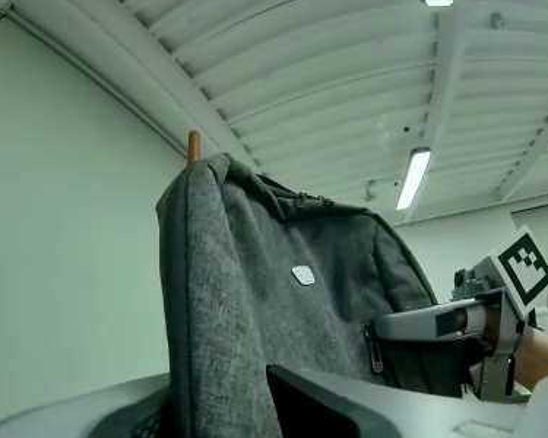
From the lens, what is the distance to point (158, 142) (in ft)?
4.74

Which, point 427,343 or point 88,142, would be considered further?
point 88,142

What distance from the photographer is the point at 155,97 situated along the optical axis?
130.2 centimetres

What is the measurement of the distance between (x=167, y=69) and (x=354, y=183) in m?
2.50

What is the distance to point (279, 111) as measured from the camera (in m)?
1.94

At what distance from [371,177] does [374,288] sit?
302.5cm

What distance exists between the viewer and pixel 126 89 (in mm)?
1170

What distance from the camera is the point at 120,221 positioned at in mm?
964

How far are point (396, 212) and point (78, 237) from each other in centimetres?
409.0

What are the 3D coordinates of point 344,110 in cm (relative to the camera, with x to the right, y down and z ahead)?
(64.7, -99.2, 198.0)

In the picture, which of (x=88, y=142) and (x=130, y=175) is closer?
(x=88, y=142)

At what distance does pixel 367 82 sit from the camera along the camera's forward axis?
1.73m

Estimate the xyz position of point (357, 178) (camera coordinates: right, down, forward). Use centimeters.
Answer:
(108.5, -53.8, 291.7)

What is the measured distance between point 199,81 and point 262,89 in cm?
49.2

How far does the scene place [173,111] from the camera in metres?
1.44

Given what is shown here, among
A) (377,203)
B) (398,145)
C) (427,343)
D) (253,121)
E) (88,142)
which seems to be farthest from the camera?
(377,203)

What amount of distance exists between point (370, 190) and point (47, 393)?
306.6 centimetres

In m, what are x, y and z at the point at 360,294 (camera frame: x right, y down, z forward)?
(0.077, 0.063, 0.183)

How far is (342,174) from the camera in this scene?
9.253 feet

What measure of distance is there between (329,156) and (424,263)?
247.7 cm

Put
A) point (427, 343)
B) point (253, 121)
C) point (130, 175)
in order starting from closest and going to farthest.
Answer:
point (427, 343) → point (130, 175) → point (253, 121)

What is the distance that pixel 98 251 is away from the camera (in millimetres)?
787
